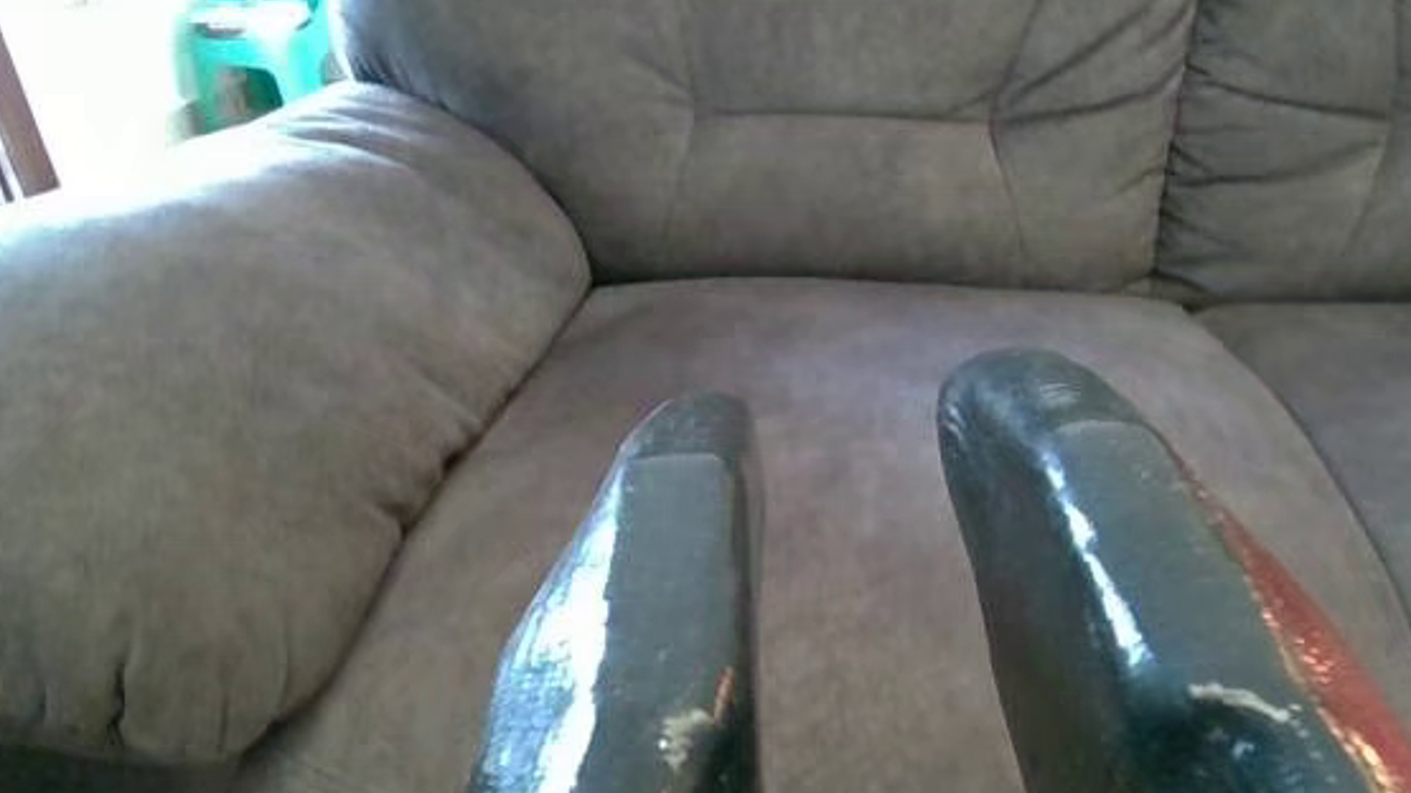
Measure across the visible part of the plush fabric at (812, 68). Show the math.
Physical size ≈ 62.5 cm
Edge pixels: (355, 64), (1179, 72)
Apparent size = √((1179 - 355)² + (72 - 64)²) = 824 px
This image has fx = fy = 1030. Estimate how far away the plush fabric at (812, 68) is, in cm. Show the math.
Depth = focal length × physical size / apparent size = 1030 × 62.5 / 824 = 78.1 cm
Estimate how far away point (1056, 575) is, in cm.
6.9
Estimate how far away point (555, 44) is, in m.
0.743
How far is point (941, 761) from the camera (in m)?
0.400
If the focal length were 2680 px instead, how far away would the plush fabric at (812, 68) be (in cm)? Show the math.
Depth = focal length × physical size / apparent size = 2680 × 62.5 / 824 = 203.3 cm
